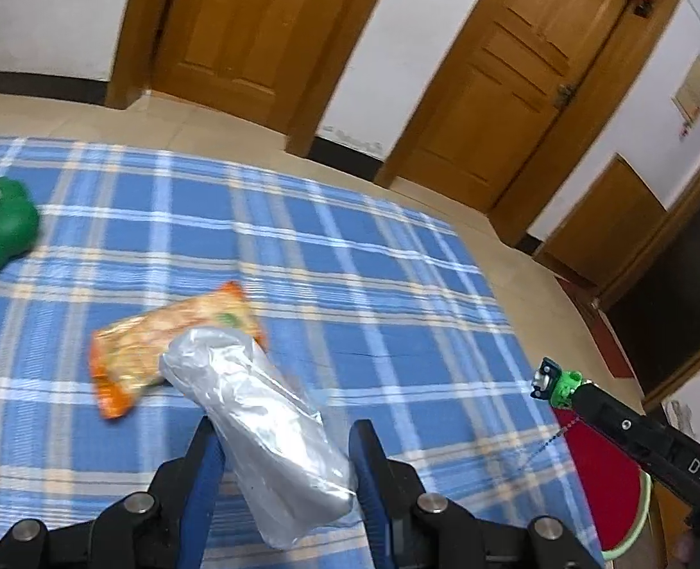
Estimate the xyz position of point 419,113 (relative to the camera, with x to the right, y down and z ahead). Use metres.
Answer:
(0.336, -0.778, 1.665)

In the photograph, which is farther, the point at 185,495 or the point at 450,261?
the point at 450,261

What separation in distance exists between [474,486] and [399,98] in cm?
168.2

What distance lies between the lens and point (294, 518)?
0.098 meters

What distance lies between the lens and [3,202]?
0.176 meters

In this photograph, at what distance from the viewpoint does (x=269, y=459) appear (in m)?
0.094

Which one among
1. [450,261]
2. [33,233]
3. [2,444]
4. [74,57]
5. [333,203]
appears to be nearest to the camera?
[2,444]

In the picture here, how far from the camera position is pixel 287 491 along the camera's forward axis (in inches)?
3.74

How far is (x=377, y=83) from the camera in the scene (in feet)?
5.078

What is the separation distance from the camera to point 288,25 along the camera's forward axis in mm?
1522

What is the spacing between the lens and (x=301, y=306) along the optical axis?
269mm

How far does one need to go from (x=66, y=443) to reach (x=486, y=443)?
26.4 centimetres

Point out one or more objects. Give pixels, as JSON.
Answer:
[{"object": "crumpled clear plastic bag", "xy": [258, 429]}, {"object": "orange snack packet", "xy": [156, 346]}]

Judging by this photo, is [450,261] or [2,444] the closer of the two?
[2,444]

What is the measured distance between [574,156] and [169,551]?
2.312 meters

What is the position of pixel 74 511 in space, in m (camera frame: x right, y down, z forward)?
(-0.115, 0.095, 0.117)

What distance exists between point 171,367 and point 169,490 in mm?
42

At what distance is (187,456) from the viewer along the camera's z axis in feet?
0.276
